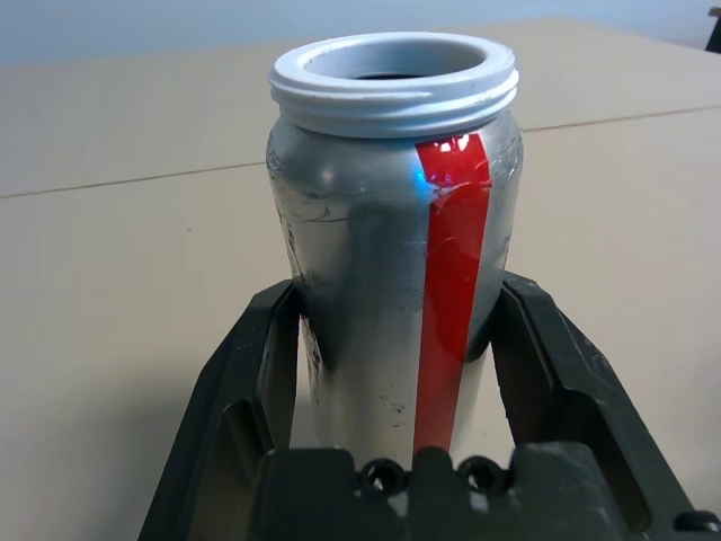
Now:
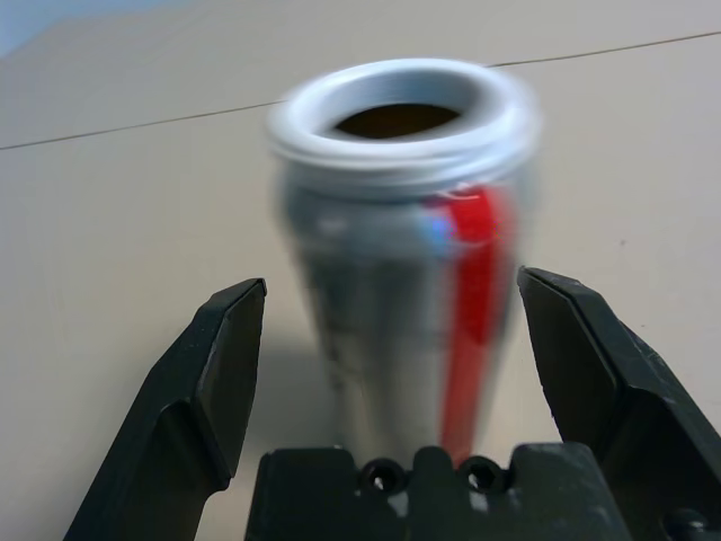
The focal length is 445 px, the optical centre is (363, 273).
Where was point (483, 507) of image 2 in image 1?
on the gripper
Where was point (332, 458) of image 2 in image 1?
on the gripper
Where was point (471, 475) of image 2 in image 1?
on the gripper
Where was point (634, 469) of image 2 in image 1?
on the gripper
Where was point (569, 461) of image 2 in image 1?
on the gripper
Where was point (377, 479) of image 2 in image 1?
on the gripper
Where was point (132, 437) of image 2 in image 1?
on the gripper
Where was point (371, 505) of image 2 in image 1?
on the gripper
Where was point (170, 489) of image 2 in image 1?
on the gripper
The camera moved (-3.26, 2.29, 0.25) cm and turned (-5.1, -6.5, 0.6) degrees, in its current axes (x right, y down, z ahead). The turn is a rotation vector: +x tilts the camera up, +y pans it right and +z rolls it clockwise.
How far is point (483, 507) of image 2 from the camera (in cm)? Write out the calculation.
Same point in image 1: it moves with the camera, so can't triangulate
Depth ≈ 5.5 cm
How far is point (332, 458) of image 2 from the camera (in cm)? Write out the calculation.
Same point in image 1: it moves with the camera, so can't triangulate
Depth ≈ 6.3 cm
